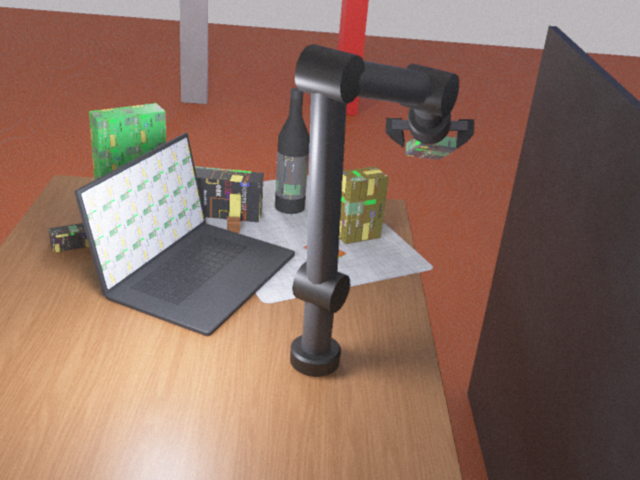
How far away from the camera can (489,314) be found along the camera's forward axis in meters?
2.090

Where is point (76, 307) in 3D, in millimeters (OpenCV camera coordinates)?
(-463, 128, 1436)

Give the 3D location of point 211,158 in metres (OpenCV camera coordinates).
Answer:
(-0.527, -0.396, 3.665)

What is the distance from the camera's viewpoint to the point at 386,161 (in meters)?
3.797

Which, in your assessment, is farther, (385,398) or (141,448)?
(385,398)

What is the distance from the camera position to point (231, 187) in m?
1.744

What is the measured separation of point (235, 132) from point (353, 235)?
7.829 feet

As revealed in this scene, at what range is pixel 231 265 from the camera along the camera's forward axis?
1.586 meters

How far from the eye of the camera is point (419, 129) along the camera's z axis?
51.55 inches

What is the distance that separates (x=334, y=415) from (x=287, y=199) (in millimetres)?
707

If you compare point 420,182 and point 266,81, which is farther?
point 266,81

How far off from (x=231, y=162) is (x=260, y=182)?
6.365ft

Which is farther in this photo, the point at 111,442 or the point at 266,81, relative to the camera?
the point at 266,81

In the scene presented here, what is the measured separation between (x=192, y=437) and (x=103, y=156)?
79.0 cm

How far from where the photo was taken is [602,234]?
1.355m

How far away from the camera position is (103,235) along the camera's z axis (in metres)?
1.438

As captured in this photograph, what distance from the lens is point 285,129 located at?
174.9 centimetres
